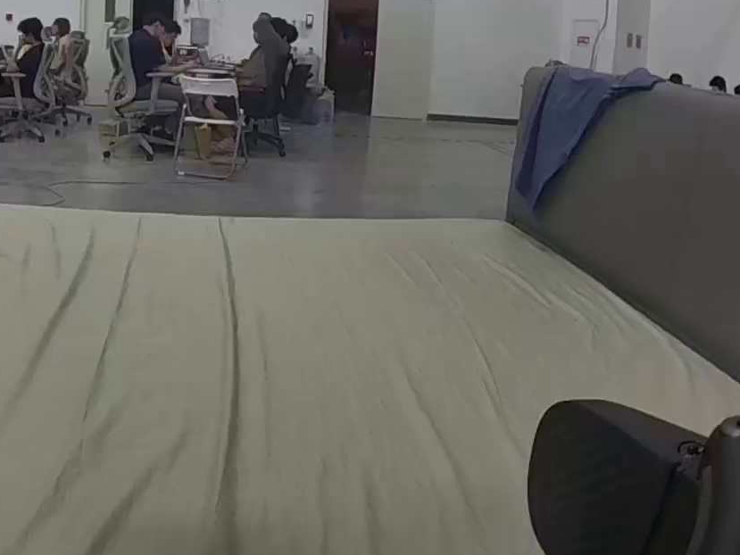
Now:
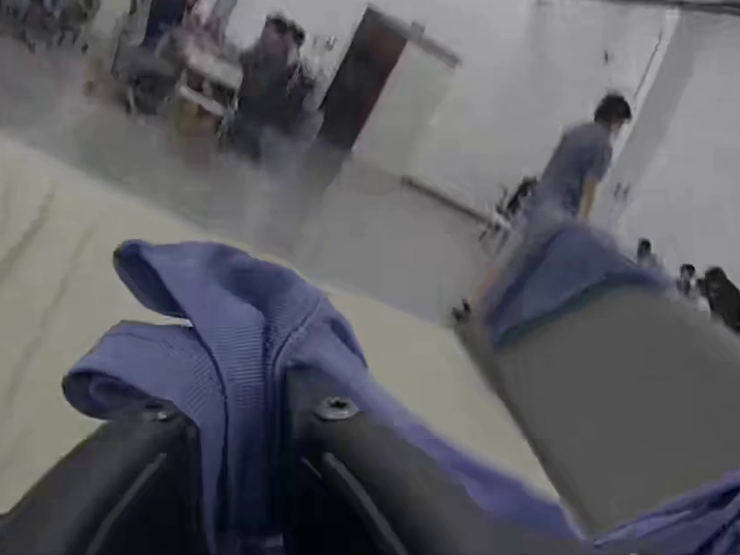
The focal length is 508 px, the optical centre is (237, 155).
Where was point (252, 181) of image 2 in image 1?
[289, 176]
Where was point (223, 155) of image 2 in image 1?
[251, 162]
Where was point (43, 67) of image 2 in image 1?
[58, 152]
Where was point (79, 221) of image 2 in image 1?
[123, 245]
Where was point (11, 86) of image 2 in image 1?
[36, 179]
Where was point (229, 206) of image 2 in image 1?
[276, 205]
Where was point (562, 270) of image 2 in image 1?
[567, 114]
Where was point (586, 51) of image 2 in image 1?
out of view
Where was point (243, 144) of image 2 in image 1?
[265, 145]
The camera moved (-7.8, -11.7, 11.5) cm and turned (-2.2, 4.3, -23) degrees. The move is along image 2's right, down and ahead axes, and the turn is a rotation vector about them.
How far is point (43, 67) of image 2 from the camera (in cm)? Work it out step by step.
In image 1: (58, 152)
Lens distortion: too large to triangulate
Estimated depth ≈ 419.0 cm
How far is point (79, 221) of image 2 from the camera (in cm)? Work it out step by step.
In image 1: (123, 245)
Lens distortion: small
With the camera's turn undone = (123, 245) rotated by (2.2, -4.3, 23) degrees = (61, 167)
Disparity in y = 167 - 221 = -54 px
Pixels from centre = 167 - 155 = 12 px
Depth = (focal length * move down - pixels from centre * move ahead) / disparity = (508 * (-11.7) - 12 * 11.5) / (-54) = (-5943.6 - 138) / (-54) = -6081.6 / (-54) = 112.6 cm
